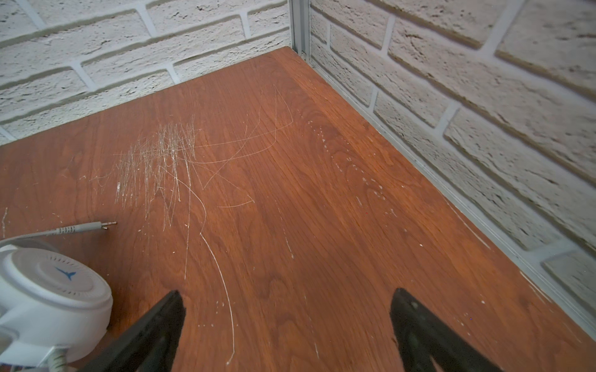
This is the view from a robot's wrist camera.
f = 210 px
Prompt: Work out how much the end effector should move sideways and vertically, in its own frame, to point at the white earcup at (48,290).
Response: You'd move 155 mm to the left and 35 mm down.

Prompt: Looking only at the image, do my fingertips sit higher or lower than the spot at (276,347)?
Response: The fingertips are higher in the image.

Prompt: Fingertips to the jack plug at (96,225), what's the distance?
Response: Close to 251 mm.

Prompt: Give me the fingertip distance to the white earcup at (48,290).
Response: I estimate 162 mm.

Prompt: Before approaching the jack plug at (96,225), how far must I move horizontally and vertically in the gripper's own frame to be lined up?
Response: The in-plane displacement from the gripper axis to the jack plug at (96,225) amounts to 208 mm to the left and 59 mm down.

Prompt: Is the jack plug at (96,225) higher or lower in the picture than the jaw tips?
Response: The jack plug at (96,225) is higher in the picture.

